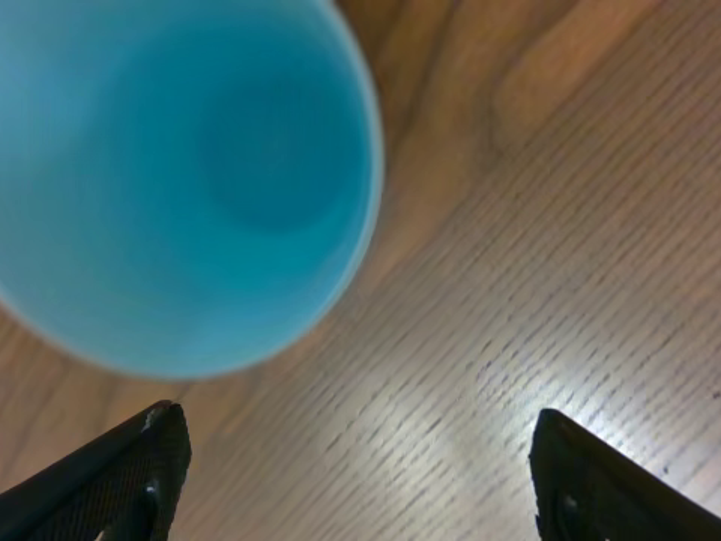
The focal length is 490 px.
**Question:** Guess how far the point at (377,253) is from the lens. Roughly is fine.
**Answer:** I'd estimate 0.16m.

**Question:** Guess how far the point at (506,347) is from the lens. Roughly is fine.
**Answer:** I'd estimate 0.17m.

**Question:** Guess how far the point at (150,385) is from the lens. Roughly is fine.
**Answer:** I'd estimate 0.18m.

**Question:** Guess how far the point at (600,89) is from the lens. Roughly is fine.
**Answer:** I'd estimate 0.15m.

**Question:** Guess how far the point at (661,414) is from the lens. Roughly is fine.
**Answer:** I'd estimate 0.17m.

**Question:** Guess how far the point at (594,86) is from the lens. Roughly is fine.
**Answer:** I'd estimate 0.15m.

